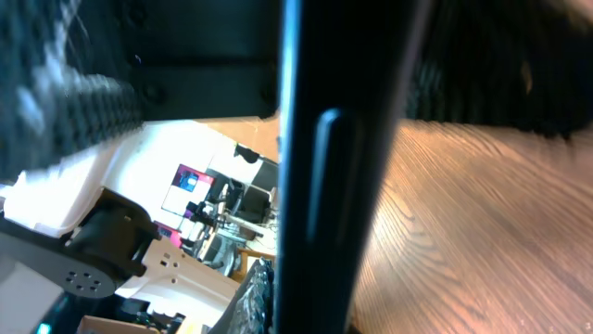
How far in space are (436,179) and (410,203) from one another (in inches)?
2.37

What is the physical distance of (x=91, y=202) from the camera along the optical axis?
303mm

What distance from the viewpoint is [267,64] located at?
0.110 meters

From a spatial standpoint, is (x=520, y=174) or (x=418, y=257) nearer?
(x=520, y=174)

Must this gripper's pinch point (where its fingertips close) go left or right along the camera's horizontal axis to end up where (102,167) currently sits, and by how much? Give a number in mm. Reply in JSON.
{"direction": "left", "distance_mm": 175}

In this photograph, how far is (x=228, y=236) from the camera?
2.427m

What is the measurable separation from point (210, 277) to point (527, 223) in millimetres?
374

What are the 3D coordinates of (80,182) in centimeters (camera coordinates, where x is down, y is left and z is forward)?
(1.5, 19.1, 26.6)

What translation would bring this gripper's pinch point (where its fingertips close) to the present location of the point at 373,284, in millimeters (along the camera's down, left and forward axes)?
(162, -133, 402)

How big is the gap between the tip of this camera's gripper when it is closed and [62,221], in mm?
284

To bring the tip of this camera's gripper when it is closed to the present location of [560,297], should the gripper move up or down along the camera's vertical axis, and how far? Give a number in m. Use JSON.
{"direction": "down", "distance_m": 0.085}

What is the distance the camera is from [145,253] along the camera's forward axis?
0.335 metres

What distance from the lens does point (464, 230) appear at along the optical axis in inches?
15.30

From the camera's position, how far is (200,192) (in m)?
2.666

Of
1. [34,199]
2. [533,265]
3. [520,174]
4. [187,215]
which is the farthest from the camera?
[187,215]

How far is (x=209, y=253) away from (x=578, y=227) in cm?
227.9

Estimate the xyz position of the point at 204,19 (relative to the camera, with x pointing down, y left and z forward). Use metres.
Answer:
(-0.048, 0.029, 0.098)

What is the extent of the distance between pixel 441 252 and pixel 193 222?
2216 mm

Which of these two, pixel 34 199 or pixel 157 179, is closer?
pixel 34 199

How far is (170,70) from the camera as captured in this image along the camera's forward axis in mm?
105

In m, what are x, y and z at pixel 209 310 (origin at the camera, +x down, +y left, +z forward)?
(0.183, 0.106, 0.379)

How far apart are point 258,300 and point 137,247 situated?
322 millimetres

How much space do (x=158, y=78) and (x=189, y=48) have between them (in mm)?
15

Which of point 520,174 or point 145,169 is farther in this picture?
point 145,169

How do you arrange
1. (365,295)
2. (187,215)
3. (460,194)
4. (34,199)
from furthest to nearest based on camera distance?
(187,215) → (365,295) → (460,194) → (34,199)

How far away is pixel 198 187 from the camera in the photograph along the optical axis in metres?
2.677

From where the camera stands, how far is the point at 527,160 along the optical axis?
13.89 inches
